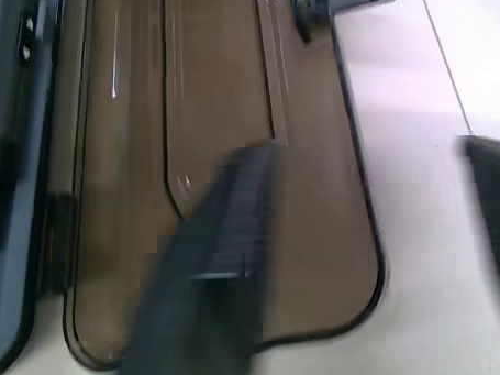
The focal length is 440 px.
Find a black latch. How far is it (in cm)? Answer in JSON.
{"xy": [59, 229], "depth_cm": 13.1}
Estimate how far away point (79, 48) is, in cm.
15.2
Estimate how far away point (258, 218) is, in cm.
7.2
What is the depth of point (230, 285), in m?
0.062
